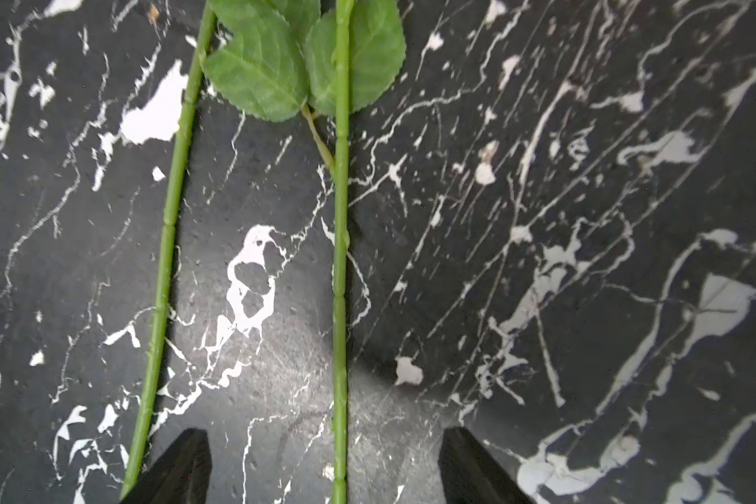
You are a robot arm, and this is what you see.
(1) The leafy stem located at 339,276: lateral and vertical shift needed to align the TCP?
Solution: 0.2 inches to the right, then 0.5 inches up
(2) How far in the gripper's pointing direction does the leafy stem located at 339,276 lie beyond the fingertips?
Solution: Approximately 2.2 inches
